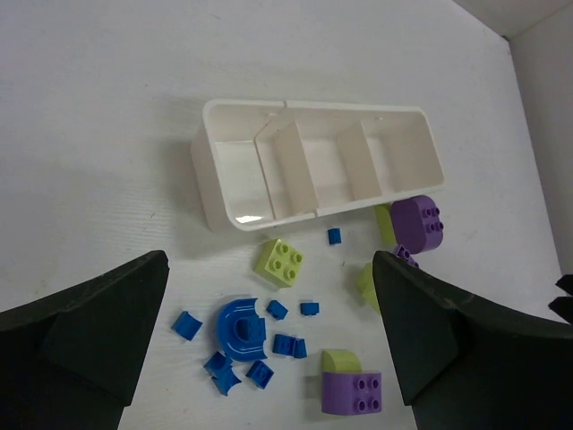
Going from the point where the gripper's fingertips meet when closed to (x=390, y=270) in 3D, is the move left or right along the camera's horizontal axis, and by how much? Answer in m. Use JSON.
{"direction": "right", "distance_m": 0.043}

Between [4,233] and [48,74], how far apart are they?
11.7 cm

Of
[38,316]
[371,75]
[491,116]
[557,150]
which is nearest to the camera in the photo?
[38,316]

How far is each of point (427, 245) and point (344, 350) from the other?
0.14 m

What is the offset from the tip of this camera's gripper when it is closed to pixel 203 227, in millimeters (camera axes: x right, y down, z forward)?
(-64, -10, 139)

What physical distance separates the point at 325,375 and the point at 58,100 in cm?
29.8

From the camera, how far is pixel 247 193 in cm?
31.7

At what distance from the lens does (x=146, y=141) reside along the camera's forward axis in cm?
27.7

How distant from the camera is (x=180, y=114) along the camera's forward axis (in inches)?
11.73

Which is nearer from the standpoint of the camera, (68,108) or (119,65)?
(68,108)

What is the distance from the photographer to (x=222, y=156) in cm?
31.1

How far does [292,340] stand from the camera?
304 millimetres

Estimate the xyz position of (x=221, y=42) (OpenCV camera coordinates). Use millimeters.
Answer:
(-65, -173, 339)

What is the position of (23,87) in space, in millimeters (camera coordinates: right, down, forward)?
(-182, -91, 238)

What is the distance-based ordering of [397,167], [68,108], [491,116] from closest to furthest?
[68,108], [397,167], [491,116]

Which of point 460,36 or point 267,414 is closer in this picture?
point 267,414

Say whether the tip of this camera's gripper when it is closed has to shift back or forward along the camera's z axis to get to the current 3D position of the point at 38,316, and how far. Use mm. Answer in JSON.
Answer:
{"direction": "back", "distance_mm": 72}

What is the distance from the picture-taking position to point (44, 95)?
244 millimetres

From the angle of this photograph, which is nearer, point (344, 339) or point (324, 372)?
point (324, 372)

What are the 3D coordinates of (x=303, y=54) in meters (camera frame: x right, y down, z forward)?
(0.016, -0.189, 0.397)

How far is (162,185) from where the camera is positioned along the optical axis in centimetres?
27.6

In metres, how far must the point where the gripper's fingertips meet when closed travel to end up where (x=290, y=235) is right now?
0.18

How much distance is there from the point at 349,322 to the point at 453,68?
49.2 centimetres

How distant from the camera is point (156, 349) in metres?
0.25

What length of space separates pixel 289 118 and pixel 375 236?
171mm

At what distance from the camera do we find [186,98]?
0.30 metres

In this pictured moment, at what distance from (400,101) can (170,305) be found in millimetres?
403
